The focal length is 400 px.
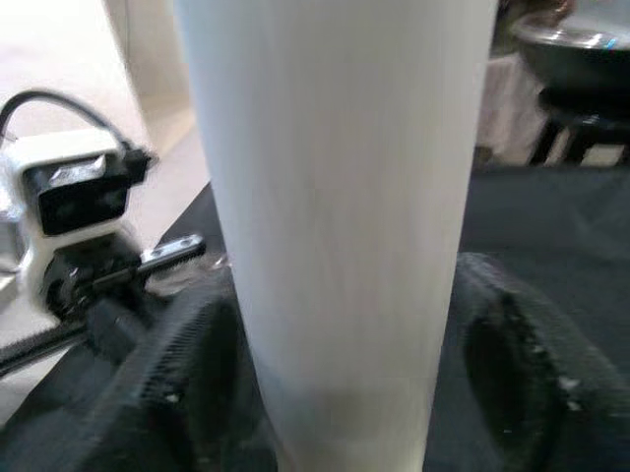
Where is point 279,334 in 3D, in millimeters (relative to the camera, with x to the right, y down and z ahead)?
(-6, 17, 66)

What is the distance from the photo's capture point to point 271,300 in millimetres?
63

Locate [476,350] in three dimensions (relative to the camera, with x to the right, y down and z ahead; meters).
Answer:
(0.031, 0.023, 0.075)

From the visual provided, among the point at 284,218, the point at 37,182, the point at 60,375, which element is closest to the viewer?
the point at 284,218

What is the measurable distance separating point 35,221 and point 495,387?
215mm

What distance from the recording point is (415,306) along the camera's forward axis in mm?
62

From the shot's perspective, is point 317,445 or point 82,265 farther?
point 82,265

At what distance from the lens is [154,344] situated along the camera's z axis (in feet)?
0.210

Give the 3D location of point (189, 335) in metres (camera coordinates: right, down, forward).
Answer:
(-0.021, 0.018, 0.067)

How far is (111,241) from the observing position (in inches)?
9.05

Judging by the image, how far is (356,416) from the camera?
0.231 ft

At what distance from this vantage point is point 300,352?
66mm

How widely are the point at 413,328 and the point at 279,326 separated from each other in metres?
0.022

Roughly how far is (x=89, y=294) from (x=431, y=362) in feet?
0.673

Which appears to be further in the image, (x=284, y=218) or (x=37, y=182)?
(x=37, y=182)

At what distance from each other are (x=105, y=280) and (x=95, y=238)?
0.025m

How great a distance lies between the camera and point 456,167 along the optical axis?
0.056m

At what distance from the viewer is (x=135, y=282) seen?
23.6cm

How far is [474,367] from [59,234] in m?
0.213

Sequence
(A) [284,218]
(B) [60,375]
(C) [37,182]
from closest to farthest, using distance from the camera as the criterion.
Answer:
(A) [284,218], (C) [37,182], (B) [60,375]

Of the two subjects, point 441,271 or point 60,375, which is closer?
point 441,271

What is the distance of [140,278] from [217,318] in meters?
0.190

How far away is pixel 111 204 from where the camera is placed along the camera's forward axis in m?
0.211
